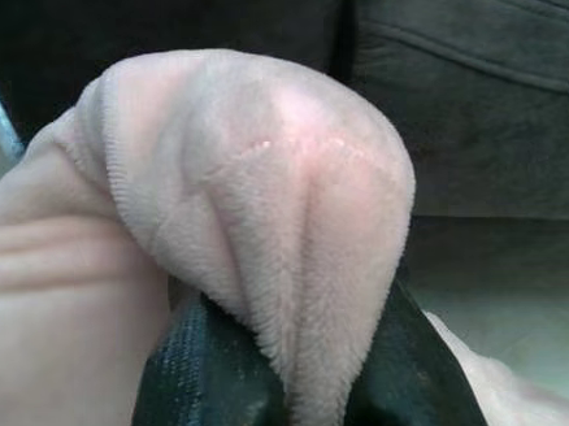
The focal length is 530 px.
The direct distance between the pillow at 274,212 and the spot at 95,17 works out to 0.27 meters.
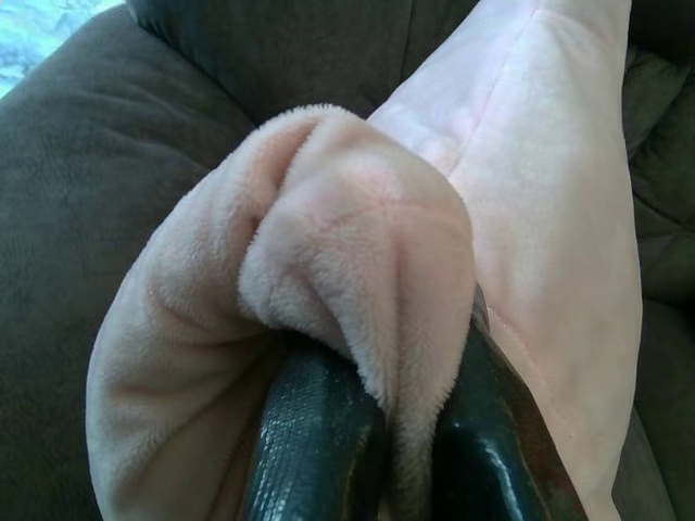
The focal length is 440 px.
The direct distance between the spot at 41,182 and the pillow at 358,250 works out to 0.32 meters.
